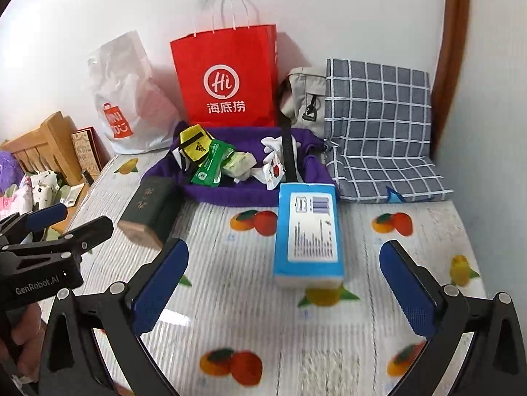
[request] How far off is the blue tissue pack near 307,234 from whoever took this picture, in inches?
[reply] 12
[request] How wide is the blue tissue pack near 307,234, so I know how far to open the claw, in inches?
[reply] 4
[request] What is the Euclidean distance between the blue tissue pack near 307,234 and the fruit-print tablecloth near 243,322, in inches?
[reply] 6
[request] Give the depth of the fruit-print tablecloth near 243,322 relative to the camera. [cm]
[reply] 25
